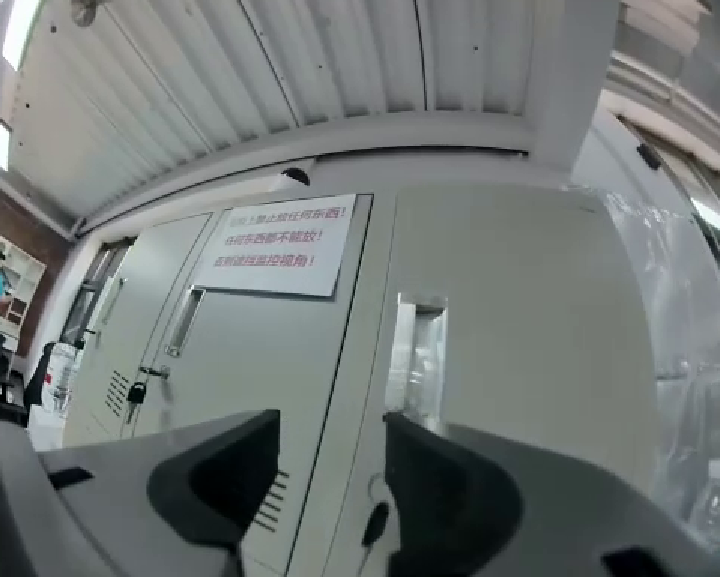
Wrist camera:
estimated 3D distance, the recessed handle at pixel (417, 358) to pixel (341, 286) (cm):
10
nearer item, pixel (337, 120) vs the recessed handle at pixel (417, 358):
recessed handle at pixel (417, 358)
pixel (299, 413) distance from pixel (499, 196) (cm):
33
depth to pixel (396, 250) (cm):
24
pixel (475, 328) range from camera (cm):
19
